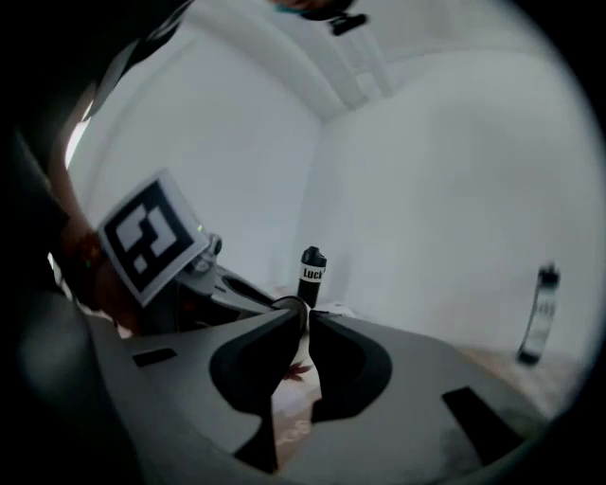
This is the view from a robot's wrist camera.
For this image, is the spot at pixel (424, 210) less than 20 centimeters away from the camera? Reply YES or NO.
NO.
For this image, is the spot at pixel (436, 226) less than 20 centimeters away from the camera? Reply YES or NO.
NO.
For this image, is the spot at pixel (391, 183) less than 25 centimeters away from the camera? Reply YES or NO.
NO.
